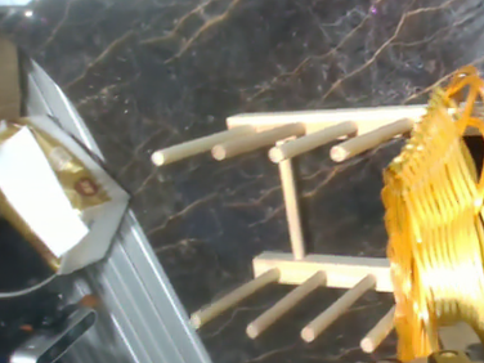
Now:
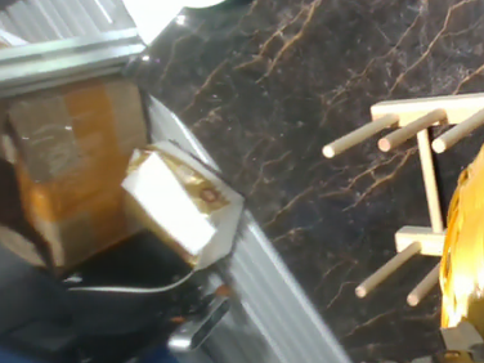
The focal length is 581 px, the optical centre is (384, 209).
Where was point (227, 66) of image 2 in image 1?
[131, 38]
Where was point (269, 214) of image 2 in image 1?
[158, 218]
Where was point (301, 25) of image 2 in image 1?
[228, 5]
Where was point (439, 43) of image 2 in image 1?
[387, 51]
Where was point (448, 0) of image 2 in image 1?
[403, 5]
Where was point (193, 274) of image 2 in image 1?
[55, 279]
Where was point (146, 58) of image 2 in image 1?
[29, 14]
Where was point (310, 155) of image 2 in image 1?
hidden
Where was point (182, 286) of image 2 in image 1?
[38, 292]
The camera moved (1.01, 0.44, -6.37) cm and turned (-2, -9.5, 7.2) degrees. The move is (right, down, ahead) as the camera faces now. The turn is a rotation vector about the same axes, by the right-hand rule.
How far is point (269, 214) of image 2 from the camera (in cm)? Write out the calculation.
Match in image 1: (158, 218)
Lens distortion: small
Without the rotation = (158, 218) rotated by (2, 9.5, -7.2) degrees = (264, 219)
Shift in x = 264 - 269 = -5 px, too small to triangulate
Depth: about 61.9 cm
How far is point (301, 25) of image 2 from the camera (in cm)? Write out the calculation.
Match in image 1: (228, 5)
Lens distortion: small
Without the rotation = (228, 5) rotated by (2, 9.5, -7.2) degrees = (301, 4)
Shift in y = 4 - 25 = -21 px
Pixels from centre = 4 - 209 = -205 px
Depth = (focal length * move down - pixels from centre * move ahead) / shift = (581 * 0.44 - (-205) * (-6.37)) / (-21) = (255.64 - 1305.85) / (-21) = -1050.21 / (-21) = 50.0 cm
